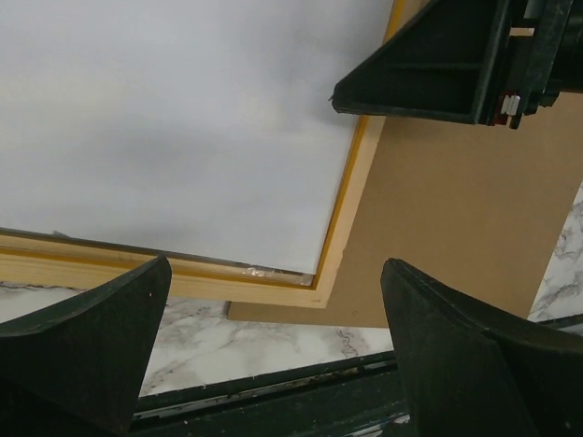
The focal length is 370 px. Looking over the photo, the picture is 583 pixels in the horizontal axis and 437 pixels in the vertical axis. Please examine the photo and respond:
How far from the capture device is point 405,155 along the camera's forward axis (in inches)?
12.27

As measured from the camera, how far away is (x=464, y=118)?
0.545 feet

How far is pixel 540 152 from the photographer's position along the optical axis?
15.47 inches

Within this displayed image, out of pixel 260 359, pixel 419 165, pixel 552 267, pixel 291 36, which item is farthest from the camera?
pixel 552 267

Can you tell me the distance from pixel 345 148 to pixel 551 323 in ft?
1.435

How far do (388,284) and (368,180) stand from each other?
0.173 m

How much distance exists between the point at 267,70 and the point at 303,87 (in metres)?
0.028

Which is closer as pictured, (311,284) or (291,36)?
(291,36)

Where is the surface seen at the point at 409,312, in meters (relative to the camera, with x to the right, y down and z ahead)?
(0.037, 0.030, 0.114)

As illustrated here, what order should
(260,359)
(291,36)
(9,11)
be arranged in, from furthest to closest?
(260,359), (291,36), (9,11)

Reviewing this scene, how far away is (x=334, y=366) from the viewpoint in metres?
0.338

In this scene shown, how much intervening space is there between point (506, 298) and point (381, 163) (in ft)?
0.865

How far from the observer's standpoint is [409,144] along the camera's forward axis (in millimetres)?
311

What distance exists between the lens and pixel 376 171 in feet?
0.992

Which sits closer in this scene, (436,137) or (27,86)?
(27,86)

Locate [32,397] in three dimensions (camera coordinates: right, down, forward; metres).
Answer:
(-0.049, 0.034, 0.069)

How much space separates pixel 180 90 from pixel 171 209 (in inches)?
2.94

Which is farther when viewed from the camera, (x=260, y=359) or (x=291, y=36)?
(x=260, y=359)

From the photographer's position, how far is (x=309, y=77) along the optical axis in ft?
0.845

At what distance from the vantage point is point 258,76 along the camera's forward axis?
0.241 meters

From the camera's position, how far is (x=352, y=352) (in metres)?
0.343

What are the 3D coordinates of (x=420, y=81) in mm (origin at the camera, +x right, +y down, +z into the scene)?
(65, -69, 183)

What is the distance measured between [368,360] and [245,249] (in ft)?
0.606
